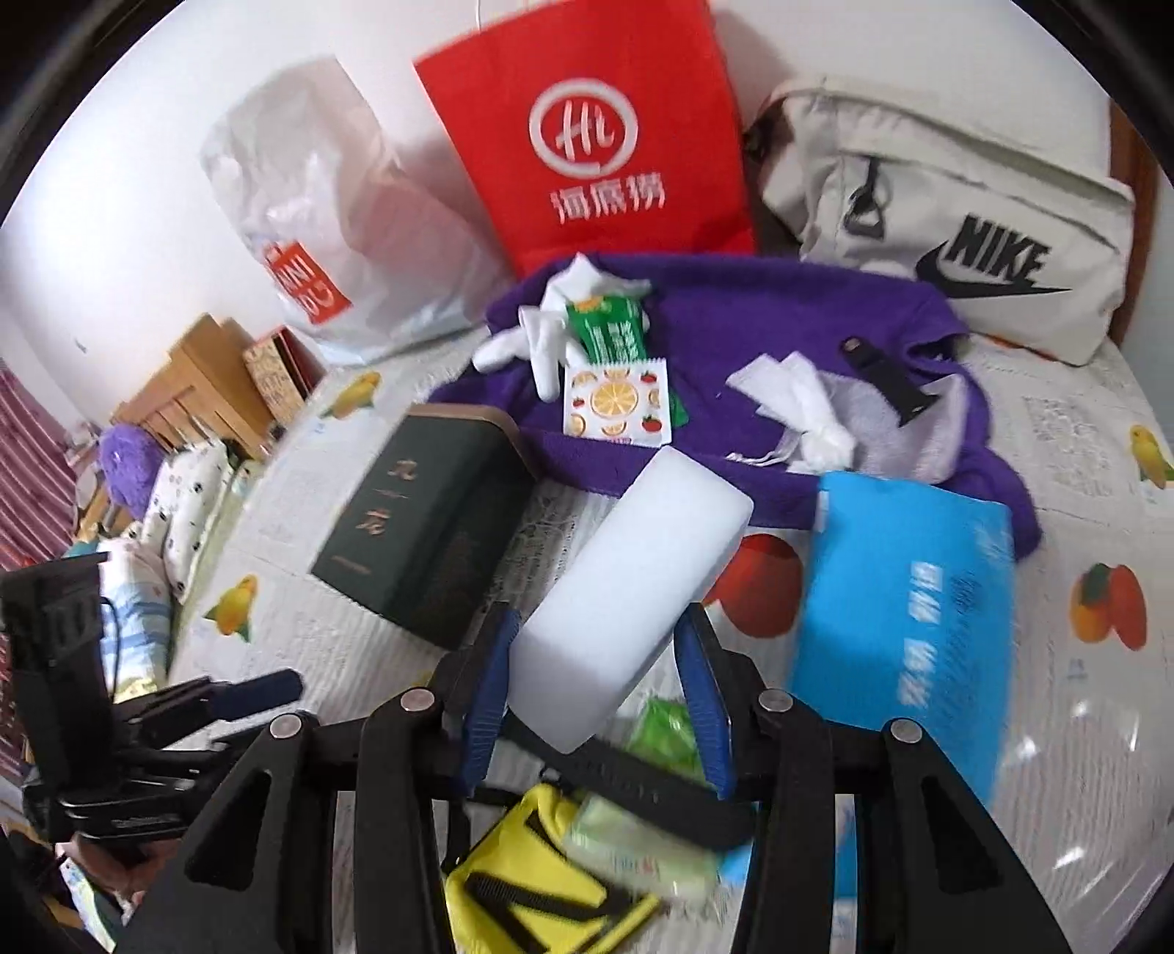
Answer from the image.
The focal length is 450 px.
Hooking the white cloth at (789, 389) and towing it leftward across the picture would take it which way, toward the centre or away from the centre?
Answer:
Toward the centre.
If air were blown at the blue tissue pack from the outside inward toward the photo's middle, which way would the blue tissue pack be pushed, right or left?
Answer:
Left.
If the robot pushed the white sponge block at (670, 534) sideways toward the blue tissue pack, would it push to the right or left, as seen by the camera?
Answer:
Right.
